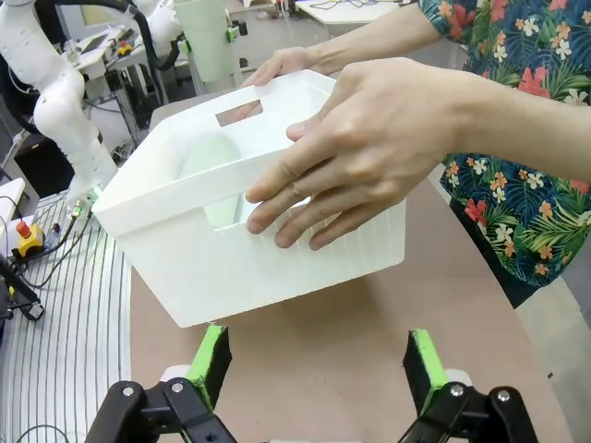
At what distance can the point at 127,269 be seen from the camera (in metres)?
0.725

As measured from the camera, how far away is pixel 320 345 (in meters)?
0.448

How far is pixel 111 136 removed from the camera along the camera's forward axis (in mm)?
2214

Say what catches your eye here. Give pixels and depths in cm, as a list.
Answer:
- basket wall (278,268): 30.6 cm

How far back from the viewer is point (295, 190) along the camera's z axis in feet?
0.711

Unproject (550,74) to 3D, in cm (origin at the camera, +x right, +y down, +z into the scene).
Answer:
(33.6, -21.1, 30.8)

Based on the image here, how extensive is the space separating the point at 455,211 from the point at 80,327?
88.8cm

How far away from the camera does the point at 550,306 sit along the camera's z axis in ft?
4.416

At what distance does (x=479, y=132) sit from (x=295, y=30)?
15.149 ft

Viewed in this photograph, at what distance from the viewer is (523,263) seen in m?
0.504

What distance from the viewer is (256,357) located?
0.443 metres

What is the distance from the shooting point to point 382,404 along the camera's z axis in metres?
0.386

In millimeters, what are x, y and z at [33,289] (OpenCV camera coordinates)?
(-715, 152, 693)

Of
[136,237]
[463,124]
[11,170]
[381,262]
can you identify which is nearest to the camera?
[463,124]

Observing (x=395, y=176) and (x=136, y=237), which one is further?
(x=136, y=237)

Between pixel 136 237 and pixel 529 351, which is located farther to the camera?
pixel 529 351

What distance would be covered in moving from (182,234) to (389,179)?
17.1 cm

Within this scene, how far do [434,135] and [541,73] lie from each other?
0.323 m
